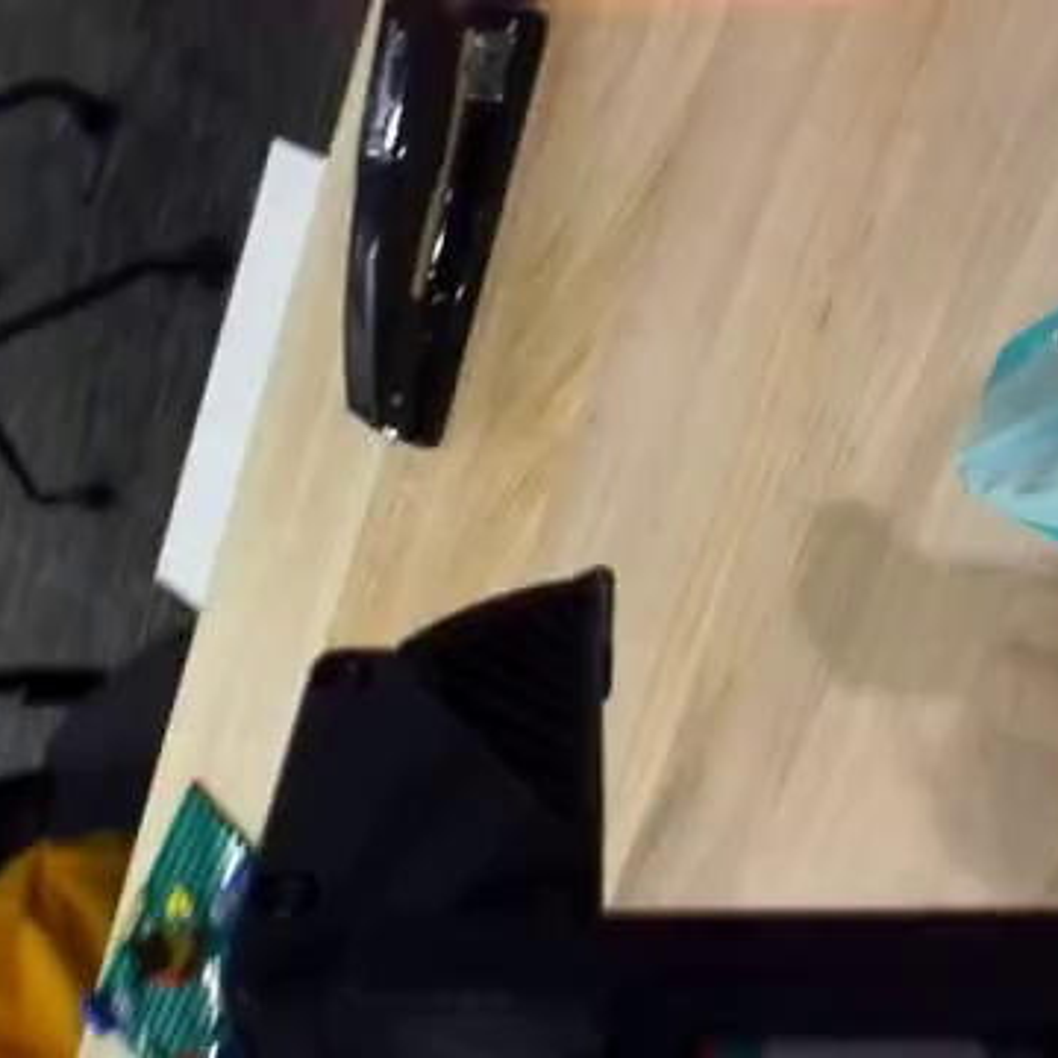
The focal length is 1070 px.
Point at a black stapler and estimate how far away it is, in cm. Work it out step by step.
Pixel: (427, 204)
Edge pixels: (354, 201), (498, 228)
Apparent size = sqrt((498 - 354)^2 + (228 - 201)^2) = 147 px
Physical size: about 6.2 cm
Distance from the camera = focal length * physical size / apparent size = 1070 * 6.2 / 147 = 45.1 cm
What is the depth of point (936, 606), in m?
0.365
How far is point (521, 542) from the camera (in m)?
0.452
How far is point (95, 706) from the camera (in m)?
1.246
